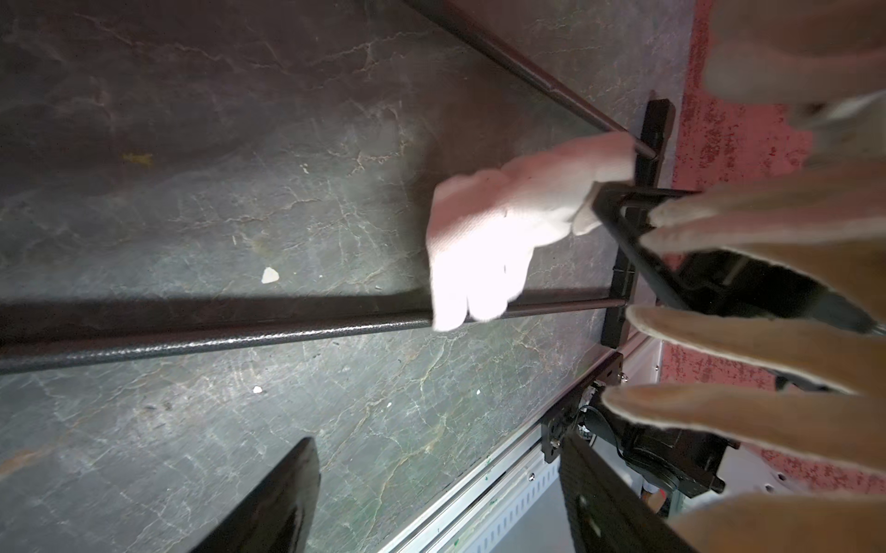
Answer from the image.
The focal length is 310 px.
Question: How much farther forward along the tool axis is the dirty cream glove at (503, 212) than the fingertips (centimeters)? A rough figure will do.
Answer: 12

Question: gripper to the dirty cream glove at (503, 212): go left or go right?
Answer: right

